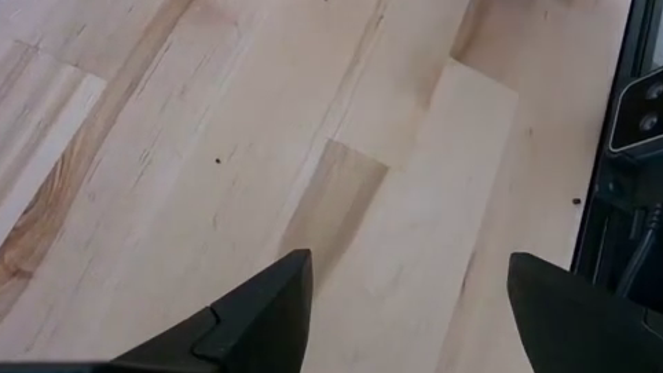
Query: What depth would a depth sensor at the camera report for the surface at 447,161, in inches? Roughly is fine. Tell me briefly.
Result: 8 in.
Query: Please tell me the depth of the surface at 154,264 as seen from the camera. I need it in inches. Roughly is fine. Answer in a sentence.
Result: It's roughly 7 in from the lens.
Query: Say the depth of the surface at 365,255. I need it in inches. Roughly is fine. Tell me briefly.
Result: Depth: 8 in.
Query: depth of the surface at 517,131
I need it in inches. Roughly is fine. Tell me briefly.
Result: Close to 9 in.
Query: Work out how far the surface at 154,264 is from the surface at 365,255. I need it in inches. Roughly is fine. Answer in a sentence.
Result: That's roughly 3 in.
